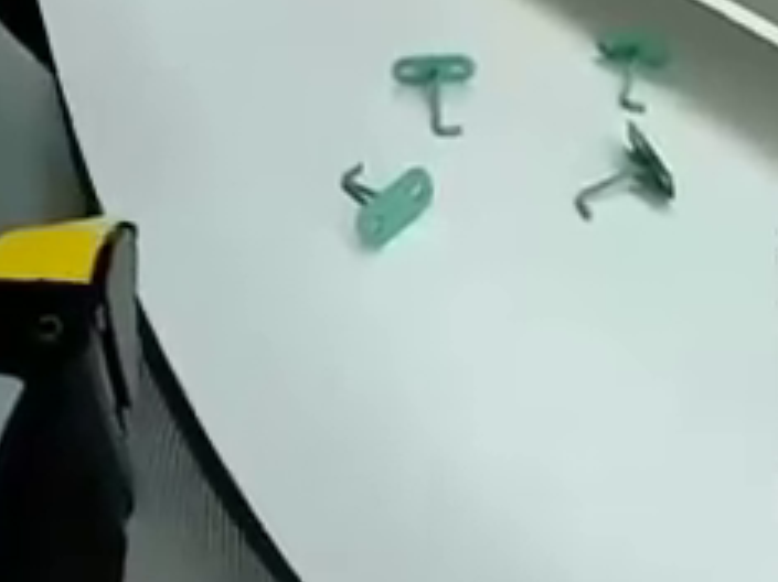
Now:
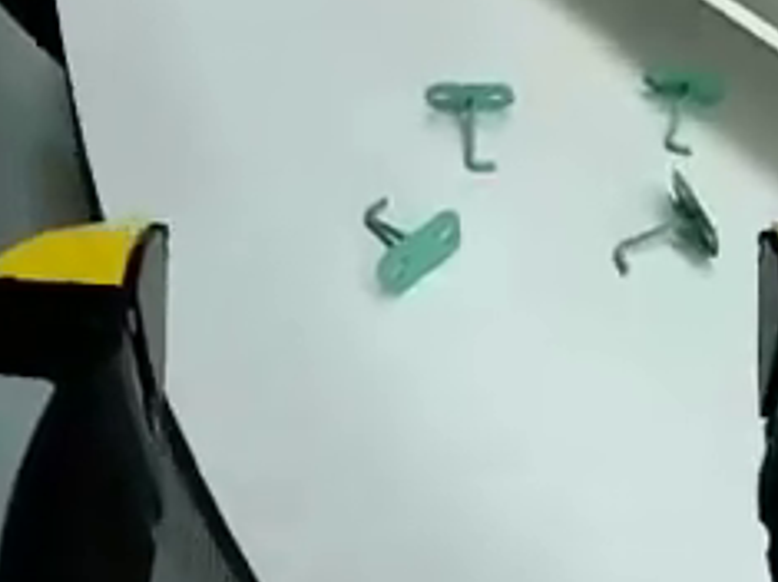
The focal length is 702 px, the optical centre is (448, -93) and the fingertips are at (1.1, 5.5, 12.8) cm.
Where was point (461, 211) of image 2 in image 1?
[431, 170]
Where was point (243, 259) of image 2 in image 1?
[229, 227]
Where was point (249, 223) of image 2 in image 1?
[233, 195]
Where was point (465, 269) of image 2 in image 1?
[437, 223]
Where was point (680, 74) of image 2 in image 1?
[628, 39]
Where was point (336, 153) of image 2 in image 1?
[310, 125]
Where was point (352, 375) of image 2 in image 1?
[336, 327]
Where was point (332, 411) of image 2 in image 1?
[320, 359]
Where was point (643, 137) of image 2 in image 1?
[599, 97]
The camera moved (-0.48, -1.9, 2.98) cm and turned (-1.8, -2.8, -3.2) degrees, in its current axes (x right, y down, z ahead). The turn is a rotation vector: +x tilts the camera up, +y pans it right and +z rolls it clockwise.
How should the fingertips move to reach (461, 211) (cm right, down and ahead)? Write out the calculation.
Same point in image 1: (431, 170)
Lens distortion: too large to triangulate
Estimated depth ≈ 29.4 cm
Right of the camera ≈ 0.6 cm
Down from the camera ≈ 13.7 cm
From the fingertips = (right, down, depth) - fingertips = (0.6, 13.7, 29.4) - (1.1, 5.5, 12.8) = (-0.5, 8.2, 16.6) cm
Between the fingers? no
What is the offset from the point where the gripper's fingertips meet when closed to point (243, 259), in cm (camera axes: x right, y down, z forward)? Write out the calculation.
Same point in image 1: (229, 227)
Lens distortion: too large to triangulate
Estimated depth ≈ 26.6 cm
Right of the camera ≈ -8.8 cm
Down from the camera ≈ 15.2 cm
From the fingertips = (right, down, depth) - fingertips = (-8.8, 15.2, 26.6) - (1.1, 5.5, 12.8) = (-9.9, 9.7, 13.8) cm
Between the fingers? no
